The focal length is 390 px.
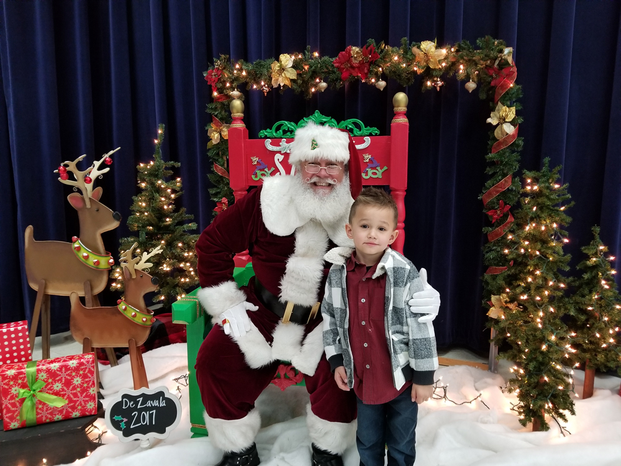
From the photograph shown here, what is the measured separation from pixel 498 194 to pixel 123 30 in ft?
9.47

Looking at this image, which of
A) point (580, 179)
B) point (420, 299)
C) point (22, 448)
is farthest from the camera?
point (580, 179)

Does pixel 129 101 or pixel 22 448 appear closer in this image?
pixel 22 448

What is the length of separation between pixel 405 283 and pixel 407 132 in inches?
41.9

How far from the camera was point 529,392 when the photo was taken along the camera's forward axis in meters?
1.78

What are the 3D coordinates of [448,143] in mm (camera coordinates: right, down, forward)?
(882, -571, 2479)

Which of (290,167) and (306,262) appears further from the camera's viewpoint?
(290,167)

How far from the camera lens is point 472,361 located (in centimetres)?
249

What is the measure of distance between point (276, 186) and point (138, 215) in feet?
4.39

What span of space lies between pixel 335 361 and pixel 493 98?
181 centimetres

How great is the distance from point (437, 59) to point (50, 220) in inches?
110

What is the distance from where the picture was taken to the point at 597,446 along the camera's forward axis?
5.07 ft

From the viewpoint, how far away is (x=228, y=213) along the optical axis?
1820 mm

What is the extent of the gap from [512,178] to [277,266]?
4.60 feet

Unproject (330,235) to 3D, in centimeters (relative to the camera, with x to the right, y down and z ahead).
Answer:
(9, 1, 170)

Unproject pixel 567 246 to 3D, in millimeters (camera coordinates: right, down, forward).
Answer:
(1573, 85, 2363)

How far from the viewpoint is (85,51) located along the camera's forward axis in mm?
2820

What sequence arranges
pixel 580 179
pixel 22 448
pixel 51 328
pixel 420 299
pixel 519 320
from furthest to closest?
pixel 51 328
pixel 580 179
pixel 519 320
pixel 22 448
pixel 420 299

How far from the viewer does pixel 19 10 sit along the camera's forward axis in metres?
2.64

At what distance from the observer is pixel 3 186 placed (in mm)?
2744

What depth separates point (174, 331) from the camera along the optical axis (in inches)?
108

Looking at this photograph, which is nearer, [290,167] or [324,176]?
[324,176]

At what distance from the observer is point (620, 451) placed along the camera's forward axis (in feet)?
4.98
